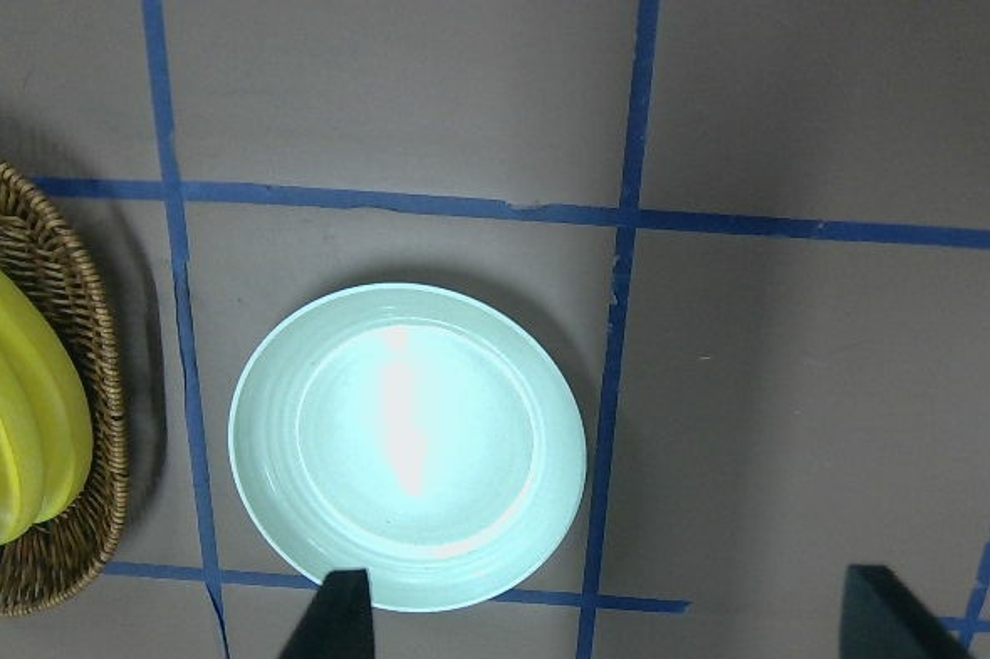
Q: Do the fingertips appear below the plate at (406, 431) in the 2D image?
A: yes
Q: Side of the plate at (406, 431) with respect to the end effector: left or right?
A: left
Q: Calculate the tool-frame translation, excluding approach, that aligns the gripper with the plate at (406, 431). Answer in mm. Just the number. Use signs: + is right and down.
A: [-98, 38]
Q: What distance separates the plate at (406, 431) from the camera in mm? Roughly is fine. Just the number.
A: 445
